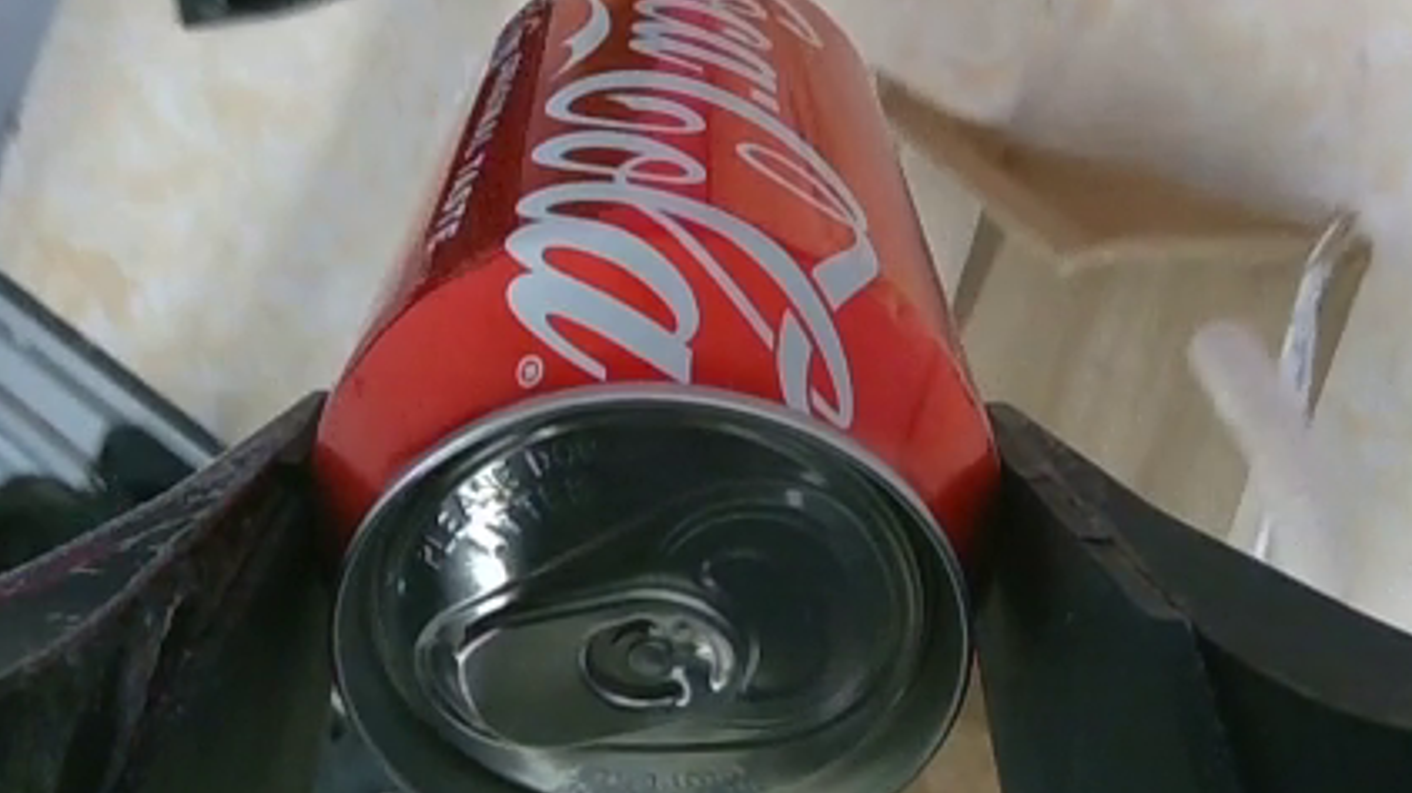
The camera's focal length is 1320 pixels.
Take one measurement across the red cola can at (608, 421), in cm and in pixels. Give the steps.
Real span ≈ 5.6 cm
Opposite edges: (318, 450), (970, 385)
Apparent span = √((970 − 318)² + (450 − 385)²) = 655 px
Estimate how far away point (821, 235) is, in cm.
11.6
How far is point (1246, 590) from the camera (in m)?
0.090
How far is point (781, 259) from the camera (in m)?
0.111
